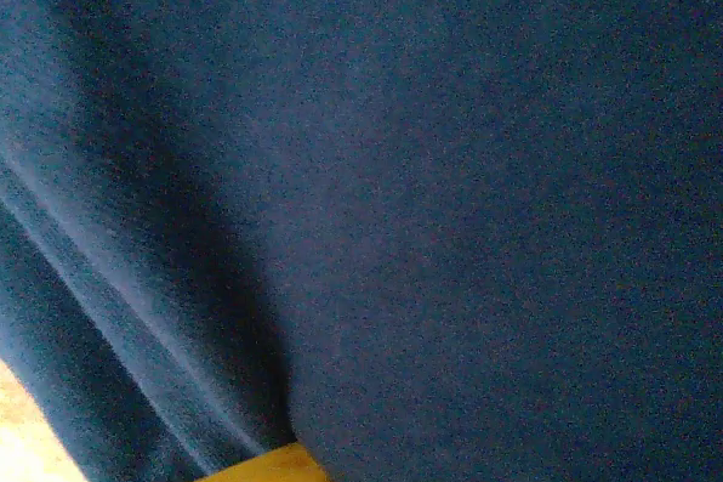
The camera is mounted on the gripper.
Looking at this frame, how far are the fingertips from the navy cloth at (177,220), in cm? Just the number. 5.4
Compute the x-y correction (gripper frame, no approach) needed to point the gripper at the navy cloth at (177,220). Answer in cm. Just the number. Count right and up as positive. (-2.8, 4.6)
